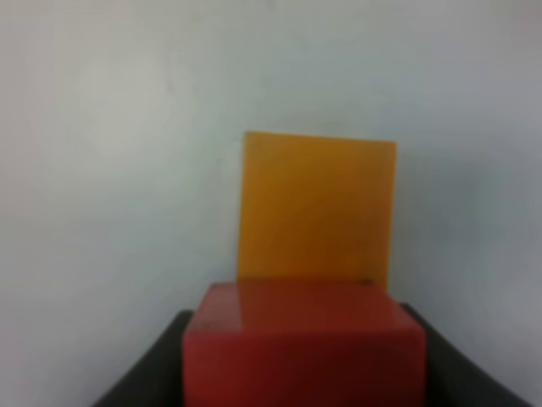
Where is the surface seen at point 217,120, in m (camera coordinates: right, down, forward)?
(-0.017, -0.027, 0.163)

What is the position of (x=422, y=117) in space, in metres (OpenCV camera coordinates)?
(0.051, -0.030, 0.172)

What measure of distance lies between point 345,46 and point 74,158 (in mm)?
92

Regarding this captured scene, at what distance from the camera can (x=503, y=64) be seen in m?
0.173

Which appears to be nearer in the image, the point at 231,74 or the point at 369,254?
the point at 369,254

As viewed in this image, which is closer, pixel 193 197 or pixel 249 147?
pixel 249 147

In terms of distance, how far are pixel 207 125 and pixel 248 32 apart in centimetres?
3.2

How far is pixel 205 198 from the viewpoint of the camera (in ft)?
0.537

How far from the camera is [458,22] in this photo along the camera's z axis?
170mm

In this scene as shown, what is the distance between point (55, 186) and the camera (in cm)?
15.6

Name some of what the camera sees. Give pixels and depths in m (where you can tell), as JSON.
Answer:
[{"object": "red cube", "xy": [303, 344]}, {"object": "orange cube", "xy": [318, 208], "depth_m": 0.136}]

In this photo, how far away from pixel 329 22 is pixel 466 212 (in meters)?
0.078

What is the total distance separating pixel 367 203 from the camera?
13.8 centimetres

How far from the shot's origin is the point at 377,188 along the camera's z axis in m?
0.138

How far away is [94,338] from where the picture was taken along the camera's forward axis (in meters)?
0.109

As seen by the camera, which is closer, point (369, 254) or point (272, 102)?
point (369, 254)

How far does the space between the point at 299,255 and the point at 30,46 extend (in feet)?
0.330

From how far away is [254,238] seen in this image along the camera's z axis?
0.441 feet
